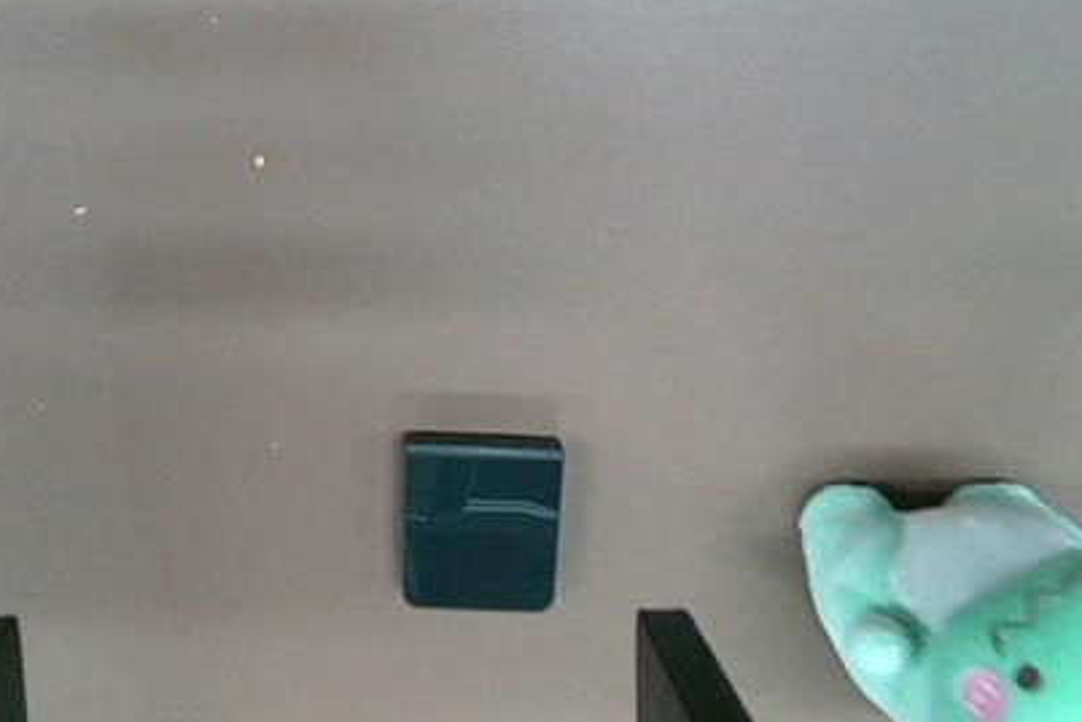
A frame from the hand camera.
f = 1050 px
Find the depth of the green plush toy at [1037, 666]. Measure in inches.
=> 12.7in.
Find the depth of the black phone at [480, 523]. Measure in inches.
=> 18.6in.
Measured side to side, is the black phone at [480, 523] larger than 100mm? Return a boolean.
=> false
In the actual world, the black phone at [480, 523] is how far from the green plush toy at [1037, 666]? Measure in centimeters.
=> Somewhere around 22.2cm.
